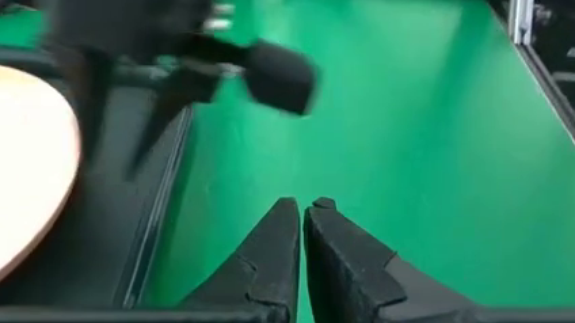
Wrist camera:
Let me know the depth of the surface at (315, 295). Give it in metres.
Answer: Approximately 0.092 m.
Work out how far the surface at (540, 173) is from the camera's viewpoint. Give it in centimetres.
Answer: Approximately 44.0 cm.
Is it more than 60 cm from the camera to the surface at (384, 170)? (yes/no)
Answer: No.
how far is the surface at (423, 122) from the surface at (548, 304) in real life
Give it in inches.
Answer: Approximately 8.0 in.
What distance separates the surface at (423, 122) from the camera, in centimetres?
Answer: Approximately 47.1 cm.
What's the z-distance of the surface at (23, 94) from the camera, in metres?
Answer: Approximately 0.376 m.
